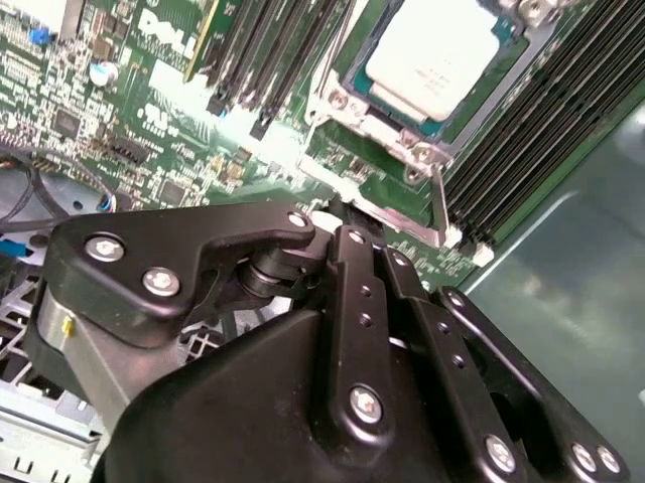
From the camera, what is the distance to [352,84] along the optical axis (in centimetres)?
17.3

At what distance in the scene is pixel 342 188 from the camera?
0.526 feet

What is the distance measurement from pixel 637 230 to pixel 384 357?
0.133m

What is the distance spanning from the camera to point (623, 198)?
0.528 feet

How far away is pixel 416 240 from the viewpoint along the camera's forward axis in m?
0.215

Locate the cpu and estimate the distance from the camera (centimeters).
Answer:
[435,48], 16.0 centimeters

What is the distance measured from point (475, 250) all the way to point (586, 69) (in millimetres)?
91

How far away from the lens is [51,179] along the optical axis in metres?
0.222

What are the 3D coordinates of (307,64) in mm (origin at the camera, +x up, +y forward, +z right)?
(76, 172, -6)

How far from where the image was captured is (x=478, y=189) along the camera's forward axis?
0.639 ft

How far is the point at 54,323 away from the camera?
0.232 feet

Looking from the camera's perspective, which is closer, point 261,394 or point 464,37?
point 261,394

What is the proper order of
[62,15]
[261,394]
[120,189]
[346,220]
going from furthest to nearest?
1. [120,189]
2. [62,15]
3. [346,220]
4. [261,394]

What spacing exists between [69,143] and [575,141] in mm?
244

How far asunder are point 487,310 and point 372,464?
16.1 cm

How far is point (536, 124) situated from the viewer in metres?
0.179

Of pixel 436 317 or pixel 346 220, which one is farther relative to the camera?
pixel 346 220

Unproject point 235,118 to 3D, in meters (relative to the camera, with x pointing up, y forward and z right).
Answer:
(0.052, 0.171, -0.037)
